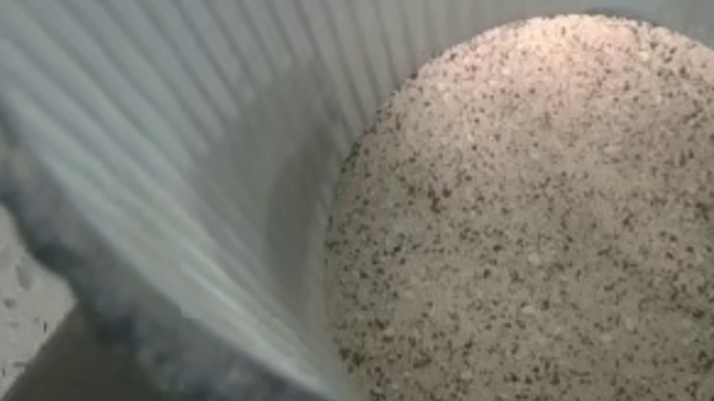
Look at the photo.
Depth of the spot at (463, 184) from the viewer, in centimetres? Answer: Maybe 14.5 cm.
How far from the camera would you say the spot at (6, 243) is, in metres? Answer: About 0.162 m from the camera.
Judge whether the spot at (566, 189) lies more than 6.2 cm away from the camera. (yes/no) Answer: Yes.
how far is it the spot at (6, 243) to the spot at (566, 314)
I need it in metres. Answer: I'd say 0.105 m.
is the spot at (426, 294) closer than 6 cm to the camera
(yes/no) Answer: No.
